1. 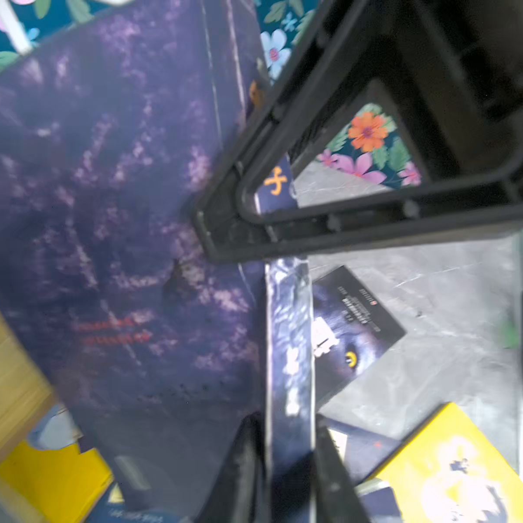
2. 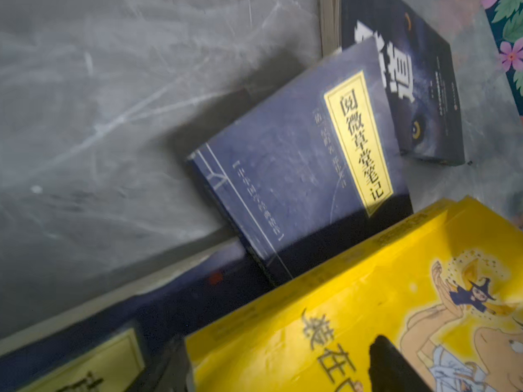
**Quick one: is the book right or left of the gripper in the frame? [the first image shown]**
right

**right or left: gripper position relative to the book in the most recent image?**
left

